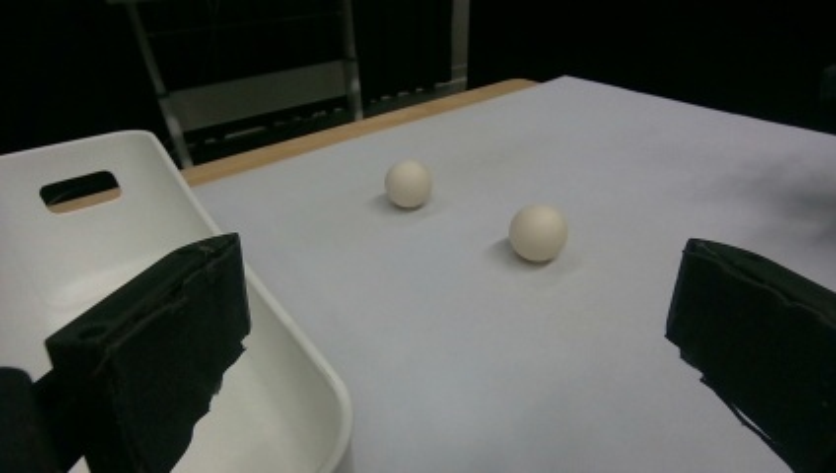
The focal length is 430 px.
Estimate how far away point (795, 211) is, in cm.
35.6
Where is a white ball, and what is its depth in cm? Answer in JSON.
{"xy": [539, 231], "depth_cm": 27.9}
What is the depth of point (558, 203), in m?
0.369
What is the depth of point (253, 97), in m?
1.714
